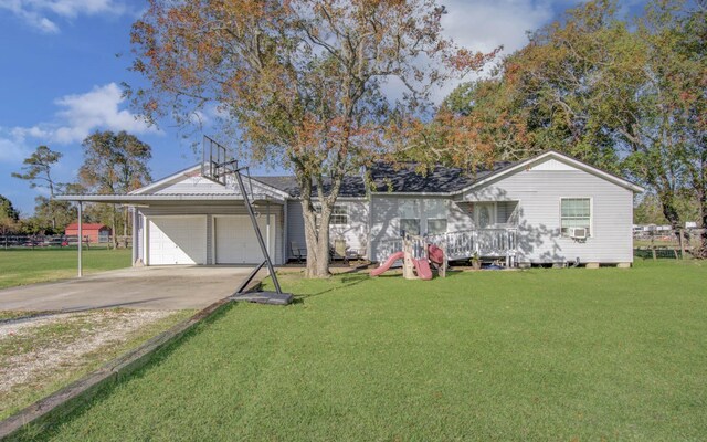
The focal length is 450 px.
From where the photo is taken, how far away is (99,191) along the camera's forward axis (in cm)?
4262

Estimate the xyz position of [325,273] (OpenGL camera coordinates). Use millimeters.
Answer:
(-853, -1589, -13477)

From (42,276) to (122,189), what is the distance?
3173cm

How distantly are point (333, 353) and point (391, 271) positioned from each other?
33.8 ft

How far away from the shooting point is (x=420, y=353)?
5293mm

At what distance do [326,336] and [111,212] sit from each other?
4457 cm

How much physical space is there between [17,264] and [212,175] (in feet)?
50.3

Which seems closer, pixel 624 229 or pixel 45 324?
pixel 45 324

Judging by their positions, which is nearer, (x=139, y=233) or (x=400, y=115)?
(x=400, y=115)

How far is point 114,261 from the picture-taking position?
73.9ft

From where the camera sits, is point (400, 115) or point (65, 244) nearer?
point (400, 115)

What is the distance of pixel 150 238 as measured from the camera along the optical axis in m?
19.0

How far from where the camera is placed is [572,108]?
23.1 m

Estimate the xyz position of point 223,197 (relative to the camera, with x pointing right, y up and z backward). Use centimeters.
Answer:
(-438, 80, -1502)

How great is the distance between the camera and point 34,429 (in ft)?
10.4

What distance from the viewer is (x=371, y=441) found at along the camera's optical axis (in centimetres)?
312

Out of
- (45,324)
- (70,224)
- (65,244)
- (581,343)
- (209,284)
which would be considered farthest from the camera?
(70,224)

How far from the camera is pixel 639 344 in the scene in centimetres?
566

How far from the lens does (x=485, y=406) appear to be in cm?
371

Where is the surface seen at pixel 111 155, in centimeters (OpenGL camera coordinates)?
(-2329, 631, -4275)

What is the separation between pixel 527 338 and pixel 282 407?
12.1 ft

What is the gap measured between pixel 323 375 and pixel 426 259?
9581mm

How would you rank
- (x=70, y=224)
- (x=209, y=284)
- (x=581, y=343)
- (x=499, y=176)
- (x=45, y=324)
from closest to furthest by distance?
(x=581, y=343) → (x=45, y=324) → (x=209, y=284) → (x=499, y=176) → (x=70, y=224)
